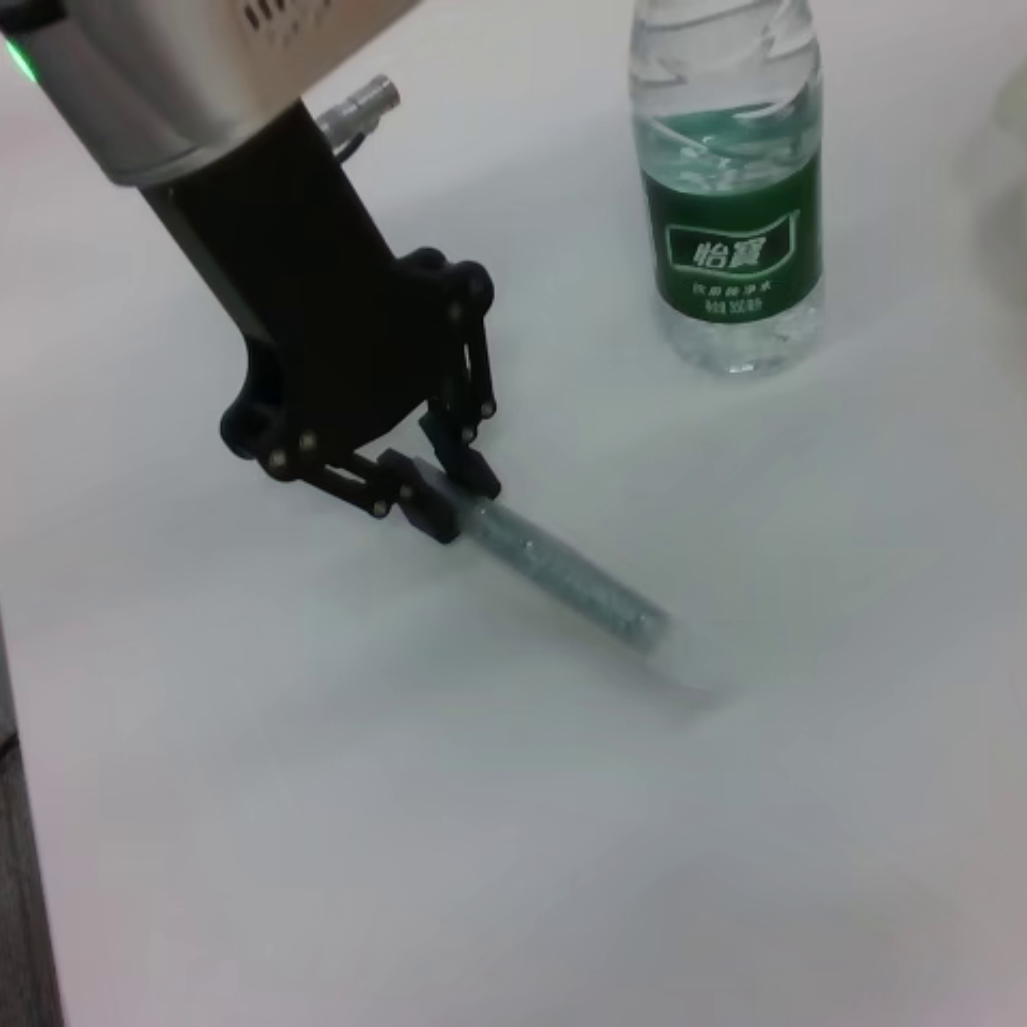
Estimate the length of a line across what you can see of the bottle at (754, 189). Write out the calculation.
Physical size ~ 5.6 cm
Endpoints: (645, 189), (820, 189)
Size in the image = 820 - 645 = 175 px
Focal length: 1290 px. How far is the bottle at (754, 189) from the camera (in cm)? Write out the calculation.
Distance from the camera = focal length * physical size / size in the image = 1290 * 5.6 / 175 = 41.3 cm
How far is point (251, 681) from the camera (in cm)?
41.1
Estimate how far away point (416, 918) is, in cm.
35.2
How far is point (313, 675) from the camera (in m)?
0.41
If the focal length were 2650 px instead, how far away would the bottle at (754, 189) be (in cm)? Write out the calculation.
Distance from the camera = focal length * physical size / size in the image = 2650 * 5.6 / 175 = 84.8 cm
